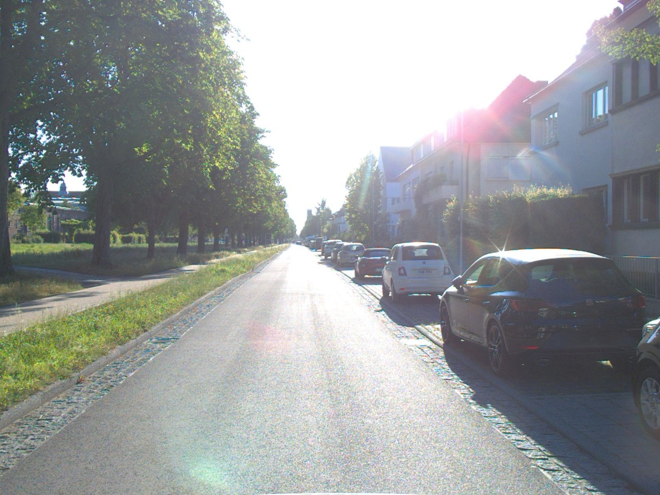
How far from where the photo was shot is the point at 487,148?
40.9m

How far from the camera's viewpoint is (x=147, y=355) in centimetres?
969

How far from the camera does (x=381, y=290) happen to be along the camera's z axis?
2137 cm

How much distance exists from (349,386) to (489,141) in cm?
3535

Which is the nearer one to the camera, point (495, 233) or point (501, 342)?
point (501, 342)

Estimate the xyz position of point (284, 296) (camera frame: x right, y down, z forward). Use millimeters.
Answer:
(-1266, 1310, 18752)

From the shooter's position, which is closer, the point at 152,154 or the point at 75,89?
the point at 75,89

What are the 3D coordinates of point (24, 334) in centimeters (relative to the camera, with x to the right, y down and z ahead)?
(-449, 122, 985)

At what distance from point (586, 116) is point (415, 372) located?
57.4 feet

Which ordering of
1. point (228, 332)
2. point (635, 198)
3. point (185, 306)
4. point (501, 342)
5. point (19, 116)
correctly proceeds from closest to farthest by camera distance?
point (501, 342) → point (228, 332) → point (185, 306) → point (635, 198) → point (19, 116)

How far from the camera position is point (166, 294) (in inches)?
689

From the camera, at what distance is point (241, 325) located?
12871mm

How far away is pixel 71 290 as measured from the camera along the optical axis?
18515 millimetres

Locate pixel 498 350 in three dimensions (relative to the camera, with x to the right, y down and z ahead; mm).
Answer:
(2087, 1207, 8428)

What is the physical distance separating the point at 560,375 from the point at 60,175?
26.2 metres

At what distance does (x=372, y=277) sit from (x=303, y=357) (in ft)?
63.9

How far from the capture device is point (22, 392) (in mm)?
6573

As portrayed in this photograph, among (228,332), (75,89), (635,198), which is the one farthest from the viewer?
(75,89)

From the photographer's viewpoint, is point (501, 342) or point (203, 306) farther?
point (203, 306)

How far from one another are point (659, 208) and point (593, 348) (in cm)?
1220

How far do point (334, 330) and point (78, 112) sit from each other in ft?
49.0

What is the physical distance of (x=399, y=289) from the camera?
17341 millimetres

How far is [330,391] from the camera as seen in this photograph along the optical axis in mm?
7215
